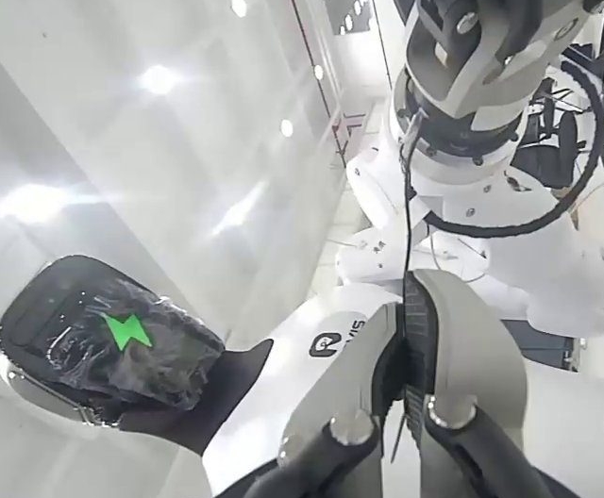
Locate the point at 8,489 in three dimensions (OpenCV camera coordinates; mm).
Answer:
(-1950, 1577, 3069)

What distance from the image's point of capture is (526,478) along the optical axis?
0.07 m

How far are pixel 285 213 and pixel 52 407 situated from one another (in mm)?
5021

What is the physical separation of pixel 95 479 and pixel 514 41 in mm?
4120

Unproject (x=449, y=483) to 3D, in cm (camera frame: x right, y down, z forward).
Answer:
(2.8, 4.4, 7.7)

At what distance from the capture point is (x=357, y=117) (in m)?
6.74

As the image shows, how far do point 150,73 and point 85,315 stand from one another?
13.915 ft

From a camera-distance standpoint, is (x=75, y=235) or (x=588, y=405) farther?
(x=75, y=235)

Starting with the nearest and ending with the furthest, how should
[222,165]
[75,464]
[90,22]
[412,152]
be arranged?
[412,152], [75,464], [90,22], [222,165]

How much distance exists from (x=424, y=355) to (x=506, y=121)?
0.16 m

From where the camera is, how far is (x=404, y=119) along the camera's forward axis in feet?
0.77

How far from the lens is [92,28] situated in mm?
3887

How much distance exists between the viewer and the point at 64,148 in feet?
12.07

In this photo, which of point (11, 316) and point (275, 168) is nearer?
point (11, 316)

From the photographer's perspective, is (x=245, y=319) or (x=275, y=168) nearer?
(x=245, y=319)

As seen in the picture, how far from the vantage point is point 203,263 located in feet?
14.64

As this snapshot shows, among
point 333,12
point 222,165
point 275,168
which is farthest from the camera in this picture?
point 333,12

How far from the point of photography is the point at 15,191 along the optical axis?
3.48 m

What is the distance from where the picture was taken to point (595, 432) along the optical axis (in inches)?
14.80

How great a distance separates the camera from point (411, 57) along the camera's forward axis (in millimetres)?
190

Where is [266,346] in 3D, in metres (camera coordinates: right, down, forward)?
(-0.034, 0.104, 0.496)

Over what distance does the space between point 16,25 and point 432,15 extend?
13.521 ft

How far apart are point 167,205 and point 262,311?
4.886 ft
